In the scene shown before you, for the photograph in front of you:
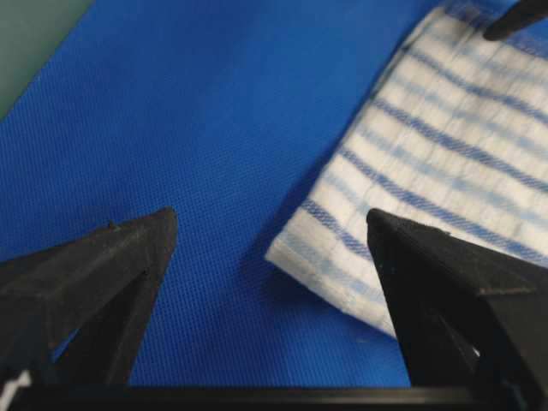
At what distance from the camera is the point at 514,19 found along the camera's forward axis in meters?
0.213

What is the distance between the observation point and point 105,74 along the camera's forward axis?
0.747ft

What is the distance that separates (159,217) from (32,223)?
7.9cm

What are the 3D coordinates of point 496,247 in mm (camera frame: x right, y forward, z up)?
(83, 194, -16)

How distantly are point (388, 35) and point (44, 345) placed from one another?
19.3 centimetres

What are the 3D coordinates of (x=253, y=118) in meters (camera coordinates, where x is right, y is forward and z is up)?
(-0.004, 0.220, 0.034)

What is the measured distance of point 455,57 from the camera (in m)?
0.227

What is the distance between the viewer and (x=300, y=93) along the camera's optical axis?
223mm

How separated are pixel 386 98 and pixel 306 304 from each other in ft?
0.297

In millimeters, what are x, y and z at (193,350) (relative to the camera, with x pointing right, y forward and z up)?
(-24, 186, -51)

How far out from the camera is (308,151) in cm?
21.3

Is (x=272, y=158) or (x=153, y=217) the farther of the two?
(x=272, y=158)

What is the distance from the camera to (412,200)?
203 mm

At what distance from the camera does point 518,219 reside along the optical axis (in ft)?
0.648

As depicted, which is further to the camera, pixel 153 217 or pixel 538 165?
pixel 538 165

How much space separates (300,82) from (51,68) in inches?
4.13

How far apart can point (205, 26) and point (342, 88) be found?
0.218ft

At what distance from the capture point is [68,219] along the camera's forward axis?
8.02 inches

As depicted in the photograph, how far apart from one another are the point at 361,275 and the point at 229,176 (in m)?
0.062

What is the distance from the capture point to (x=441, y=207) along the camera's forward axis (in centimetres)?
20.1
